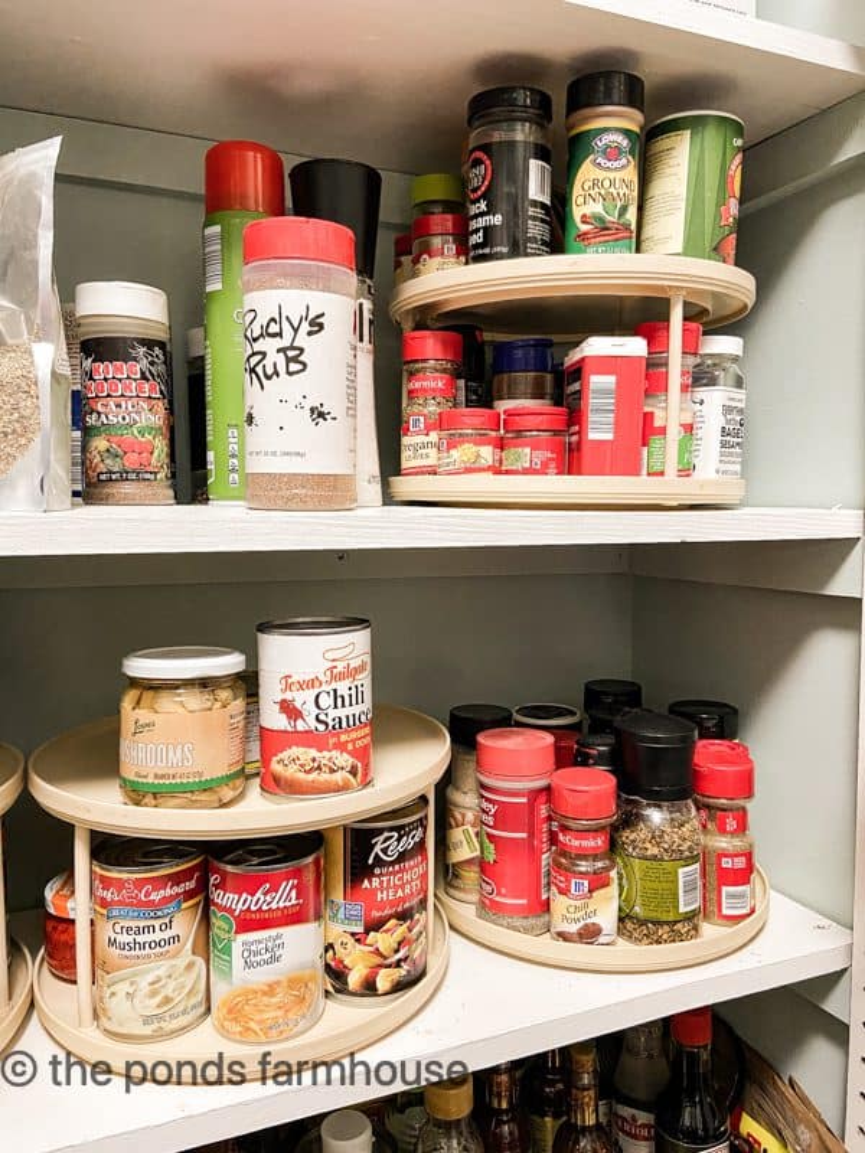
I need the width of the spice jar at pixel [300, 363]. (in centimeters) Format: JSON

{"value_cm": 5.5}

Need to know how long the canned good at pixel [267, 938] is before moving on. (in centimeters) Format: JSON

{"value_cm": 10.9}

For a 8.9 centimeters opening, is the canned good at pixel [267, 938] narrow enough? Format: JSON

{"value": true}

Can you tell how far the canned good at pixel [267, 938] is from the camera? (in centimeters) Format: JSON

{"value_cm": 67.7}

